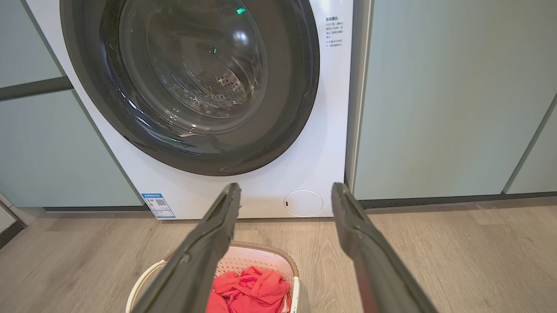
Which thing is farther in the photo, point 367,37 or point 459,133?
point 459,133

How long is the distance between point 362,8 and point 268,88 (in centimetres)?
22.3

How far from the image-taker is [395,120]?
0.504m

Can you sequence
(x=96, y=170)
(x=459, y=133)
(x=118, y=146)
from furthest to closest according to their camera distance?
(x=96, y=170) > (x=118, y=146) > (x=459, y=133)

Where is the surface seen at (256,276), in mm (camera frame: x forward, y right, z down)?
(493, -47, 259)

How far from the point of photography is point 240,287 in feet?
1.577

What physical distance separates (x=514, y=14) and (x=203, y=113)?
0.654m

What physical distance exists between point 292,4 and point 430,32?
0.266 m

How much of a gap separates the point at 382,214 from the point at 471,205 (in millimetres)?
284

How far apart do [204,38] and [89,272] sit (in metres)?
0.740

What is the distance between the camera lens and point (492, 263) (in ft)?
1.750

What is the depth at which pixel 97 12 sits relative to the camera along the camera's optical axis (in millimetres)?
401

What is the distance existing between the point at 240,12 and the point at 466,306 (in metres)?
0.764

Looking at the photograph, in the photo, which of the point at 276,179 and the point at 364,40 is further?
the point at 276,179

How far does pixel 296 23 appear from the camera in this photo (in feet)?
1.217

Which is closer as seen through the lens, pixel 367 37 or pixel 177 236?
pixel 367 37

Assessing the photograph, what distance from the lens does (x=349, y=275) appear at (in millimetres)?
567

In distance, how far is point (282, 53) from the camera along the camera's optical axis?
411 millimetres

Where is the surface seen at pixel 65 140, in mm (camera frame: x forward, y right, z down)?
(604, -580, -44)

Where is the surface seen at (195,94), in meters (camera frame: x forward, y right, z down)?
(0.518, -0.190, -0.143)

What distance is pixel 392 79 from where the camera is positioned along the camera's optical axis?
1.490ft

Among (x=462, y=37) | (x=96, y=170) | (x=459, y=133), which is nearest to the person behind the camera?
(x=462, y=37)

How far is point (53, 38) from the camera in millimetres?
436
